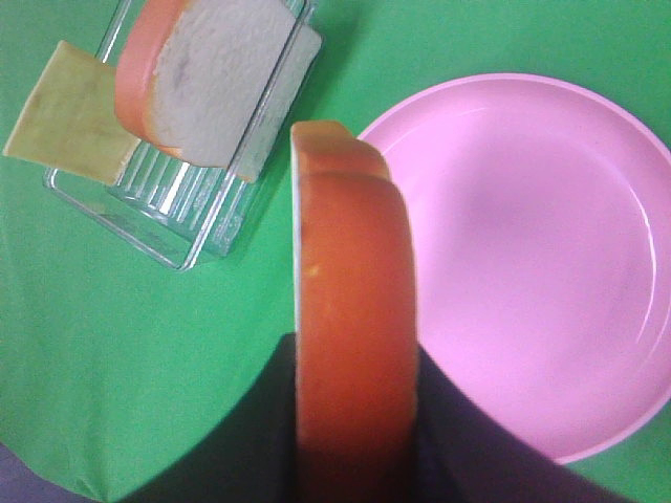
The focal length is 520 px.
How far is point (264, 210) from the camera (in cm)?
36.3
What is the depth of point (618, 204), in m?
0.276
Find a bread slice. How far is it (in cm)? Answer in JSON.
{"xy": [199, 58], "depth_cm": 25.4}
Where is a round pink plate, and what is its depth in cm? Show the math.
Location: (535, 186)
Endpoints: (495, 74), (603, 449)
Apparent size = sqrt((603 - 495)^2 + (449 - 74)^2) = 390 px
True size: about 20.0 cm
Depth = focal length * true size / apparent size = 520 * 20.0 / 390 = 26.7 cm
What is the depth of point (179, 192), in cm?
38.6
